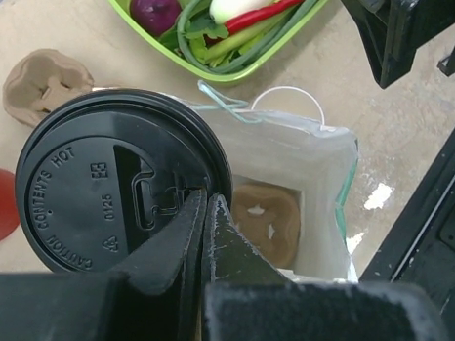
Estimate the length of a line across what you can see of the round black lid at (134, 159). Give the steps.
Real size ≈ 8.0 cm
Edge pixels: (22, 223), (203, 121)
Size in pixels = √((203 − 22)² + (223 − 121)²) = 208 px
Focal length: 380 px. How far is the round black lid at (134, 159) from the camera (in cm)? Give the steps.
Depth = focal length × real size ÷ size in pixels = 380 × 8.0 ÷ 208 = 14.6 cm
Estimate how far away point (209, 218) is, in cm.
10.9
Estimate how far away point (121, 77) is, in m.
0.589
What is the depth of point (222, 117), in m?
0.305
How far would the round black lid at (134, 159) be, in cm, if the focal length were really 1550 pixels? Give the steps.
Depth = focal length × real size ÷ size in pixels = 1550 × 8.0 ÷ 208 = 59.6 cm
